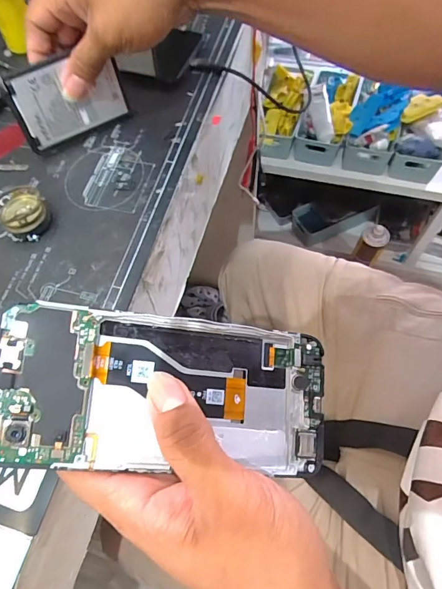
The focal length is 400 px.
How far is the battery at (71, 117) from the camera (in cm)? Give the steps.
Edges: (16, 119), (118, 75)
Real size ≈ 9.4 cm
Size in the image = sqrt((118 - 16)^2 + (119 - 75)^2) = 111 px
Depth = focal length * real size / size in the image = 400 * 9.4 / 111 = 33.9 cm
